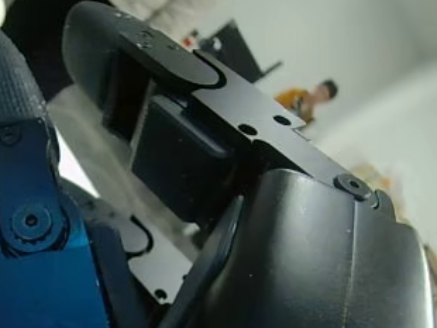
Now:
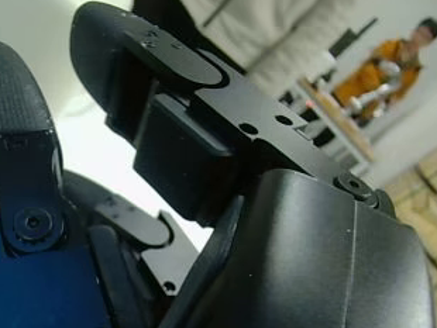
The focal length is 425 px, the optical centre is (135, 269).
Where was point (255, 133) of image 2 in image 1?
on the gripper
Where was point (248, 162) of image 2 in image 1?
on the gripper
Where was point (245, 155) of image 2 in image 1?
on the gripper
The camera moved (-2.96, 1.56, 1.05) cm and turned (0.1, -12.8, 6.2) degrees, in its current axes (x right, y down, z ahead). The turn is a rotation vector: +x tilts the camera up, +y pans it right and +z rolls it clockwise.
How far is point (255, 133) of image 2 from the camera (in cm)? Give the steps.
Same point in image 1: it moves with the camera, so can't triangulate
Depth ≈ 9.1 cm
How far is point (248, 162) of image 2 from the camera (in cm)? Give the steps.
Same point in image 1: it moves with the camera, so can't triangulate
Depth ≈ 9.0 cm
